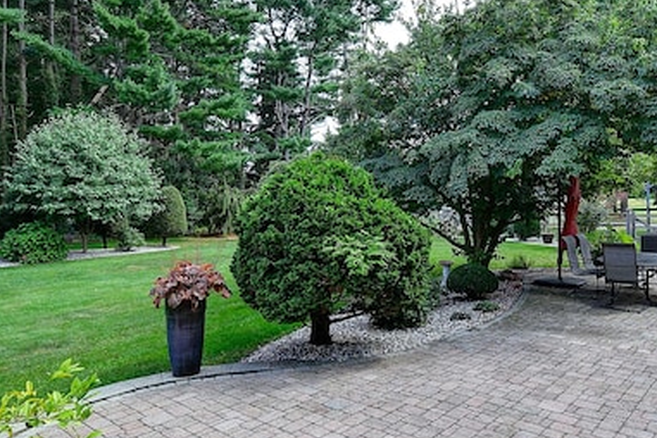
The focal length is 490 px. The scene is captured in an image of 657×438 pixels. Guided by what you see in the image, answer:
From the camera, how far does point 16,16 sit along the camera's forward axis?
55.5ft

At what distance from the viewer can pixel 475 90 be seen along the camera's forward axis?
777cm

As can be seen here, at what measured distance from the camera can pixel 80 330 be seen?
22.3 ft

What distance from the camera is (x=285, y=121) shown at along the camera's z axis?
25.5m

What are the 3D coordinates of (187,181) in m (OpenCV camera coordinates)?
(-5.56, -1.55, 20.64)

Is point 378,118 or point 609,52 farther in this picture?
point 378,118

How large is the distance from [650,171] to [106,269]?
1314 centimetres

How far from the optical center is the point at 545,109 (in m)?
7.32

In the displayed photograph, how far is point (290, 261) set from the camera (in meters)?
4.86

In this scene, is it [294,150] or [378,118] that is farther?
[294,150]

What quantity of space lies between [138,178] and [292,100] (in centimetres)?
1077

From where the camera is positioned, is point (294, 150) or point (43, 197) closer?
point (43, 197)

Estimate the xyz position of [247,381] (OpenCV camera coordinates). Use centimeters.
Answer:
(-71, 148, 472)

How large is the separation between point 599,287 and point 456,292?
9.27 feet

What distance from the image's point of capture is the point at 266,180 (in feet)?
18.3

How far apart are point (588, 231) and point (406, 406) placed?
12.2 metres

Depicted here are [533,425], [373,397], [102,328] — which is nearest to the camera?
[533,425]

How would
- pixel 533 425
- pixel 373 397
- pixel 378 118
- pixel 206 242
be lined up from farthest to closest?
pixel 206 242, pixel 378 118, pixel 373 397, pixel 533 425

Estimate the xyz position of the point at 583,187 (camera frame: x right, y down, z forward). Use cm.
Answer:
(607, -76, 1105)

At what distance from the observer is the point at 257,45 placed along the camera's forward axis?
81.5ft

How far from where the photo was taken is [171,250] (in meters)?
15.9

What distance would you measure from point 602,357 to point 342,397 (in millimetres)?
2785
